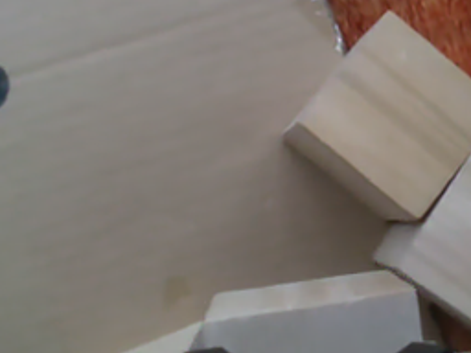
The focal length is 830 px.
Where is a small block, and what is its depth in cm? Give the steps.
Location: (390, 125)
Edge pixels: (334, 73), (456, 171)
Apparent size = sqrt((456 - 334)^2 + (171 - 73)^2) = 156 px
True size ≈ 6.0 cm
Depth = focal length * true size / apparent size = 830 * 6.0 / 156 = 31.9 cm
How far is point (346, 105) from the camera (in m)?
0.32
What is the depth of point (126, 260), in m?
0.37
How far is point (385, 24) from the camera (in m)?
0.32
